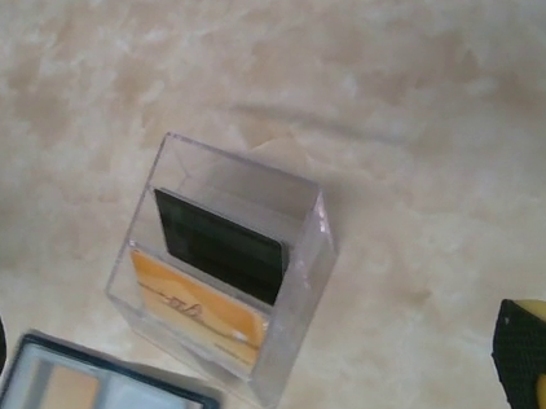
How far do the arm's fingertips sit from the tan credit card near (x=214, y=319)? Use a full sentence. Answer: From the end effector fingertips to the tan credit card near (x=214, y=319) it is 19.3 centimetres.
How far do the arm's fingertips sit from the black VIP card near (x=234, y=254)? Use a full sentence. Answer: From the end effector fingertips to the black VIP card near (x=234, y=254) it is 17.6 centimetres.
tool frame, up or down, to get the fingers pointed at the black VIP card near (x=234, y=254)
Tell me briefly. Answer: It's down.
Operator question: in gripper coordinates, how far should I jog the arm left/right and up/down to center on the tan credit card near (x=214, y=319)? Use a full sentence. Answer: It's 1.8 centimetres left and 13.7 centimetres down in the gripper's frame.
